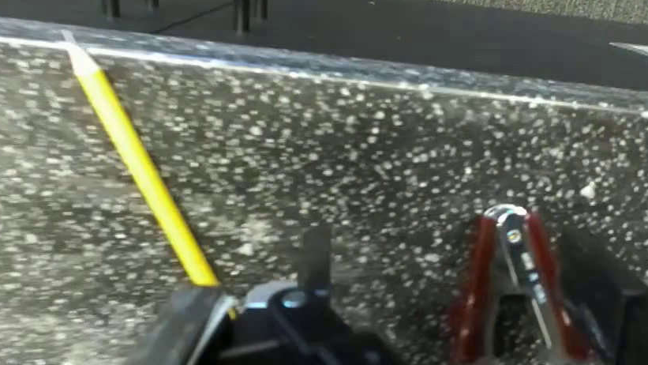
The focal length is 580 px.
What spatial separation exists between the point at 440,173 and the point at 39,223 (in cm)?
16.4

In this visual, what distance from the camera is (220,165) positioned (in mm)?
223

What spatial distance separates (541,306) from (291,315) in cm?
12.8

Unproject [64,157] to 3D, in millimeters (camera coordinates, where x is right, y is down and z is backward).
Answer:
(-101, -10, -232)

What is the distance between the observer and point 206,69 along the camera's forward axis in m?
0.212

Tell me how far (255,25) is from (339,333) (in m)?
0.314

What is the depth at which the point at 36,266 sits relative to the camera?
25.1 centimetres

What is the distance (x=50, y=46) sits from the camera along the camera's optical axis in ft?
0.709

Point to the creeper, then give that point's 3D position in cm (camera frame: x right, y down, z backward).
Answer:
(476, 295), at (6.0, 4.4, -22.3)

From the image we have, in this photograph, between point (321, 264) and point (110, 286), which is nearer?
point (321, 264)

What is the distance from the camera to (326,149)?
0.215 m

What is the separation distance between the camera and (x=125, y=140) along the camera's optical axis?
0.222 meters

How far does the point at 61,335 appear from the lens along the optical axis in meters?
0.261

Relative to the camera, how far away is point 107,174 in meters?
0.232

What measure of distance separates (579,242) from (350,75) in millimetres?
97

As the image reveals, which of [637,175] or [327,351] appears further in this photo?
[637,175]

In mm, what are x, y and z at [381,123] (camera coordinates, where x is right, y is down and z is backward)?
(21, -21, -209)

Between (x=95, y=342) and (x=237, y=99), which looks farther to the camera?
(x=95, y=342)
